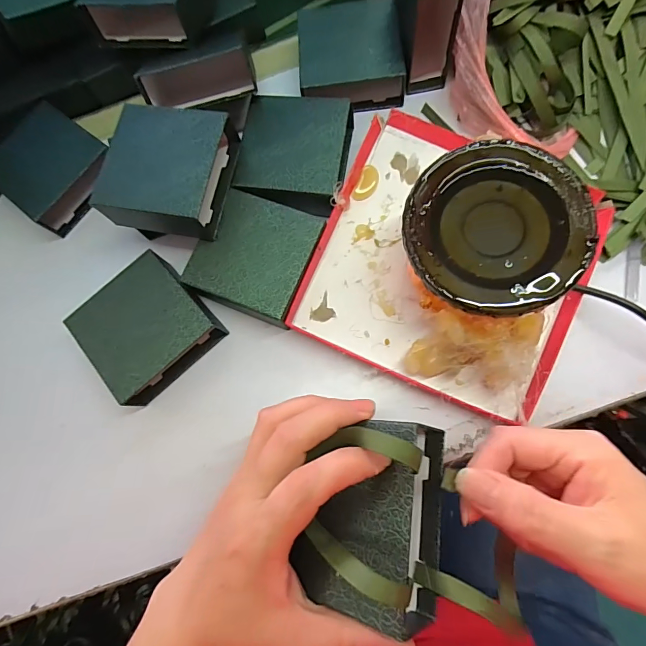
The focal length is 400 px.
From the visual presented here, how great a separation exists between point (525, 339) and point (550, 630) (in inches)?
10.83

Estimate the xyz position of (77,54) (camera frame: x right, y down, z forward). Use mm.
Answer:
(-234, -255, 377)

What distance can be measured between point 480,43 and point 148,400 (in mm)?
398

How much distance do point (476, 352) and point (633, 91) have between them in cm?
27.1

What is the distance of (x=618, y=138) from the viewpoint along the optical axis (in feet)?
1.105

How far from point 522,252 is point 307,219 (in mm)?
159

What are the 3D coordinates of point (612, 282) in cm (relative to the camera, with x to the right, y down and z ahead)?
(23.2, -3.3, 31.8)

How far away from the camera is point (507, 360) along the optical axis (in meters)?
0.263

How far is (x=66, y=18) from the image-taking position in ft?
1.148

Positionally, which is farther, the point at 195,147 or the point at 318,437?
the point at 195,147

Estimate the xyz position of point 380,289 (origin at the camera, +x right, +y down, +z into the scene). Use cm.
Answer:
(4.8, -2.8, 32.9)

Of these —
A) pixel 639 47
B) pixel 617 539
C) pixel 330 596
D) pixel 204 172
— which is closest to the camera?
pixel 617 539

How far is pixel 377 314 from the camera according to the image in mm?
325

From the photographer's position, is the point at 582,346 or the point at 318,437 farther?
the point at 582,346

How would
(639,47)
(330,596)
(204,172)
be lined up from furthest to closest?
(639,47), (204,172), (330,596)

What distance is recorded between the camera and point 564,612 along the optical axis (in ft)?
1.240

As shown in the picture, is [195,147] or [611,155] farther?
[611,155]

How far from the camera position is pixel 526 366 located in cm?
27.1

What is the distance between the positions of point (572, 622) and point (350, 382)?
0.319 m

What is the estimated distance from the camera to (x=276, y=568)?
191 millimetres

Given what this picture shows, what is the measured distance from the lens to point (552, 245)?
0.820ft

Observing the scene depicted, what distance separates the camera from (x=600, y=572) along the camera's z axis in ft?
0.545

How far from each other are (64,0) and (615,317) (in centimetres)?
53.9
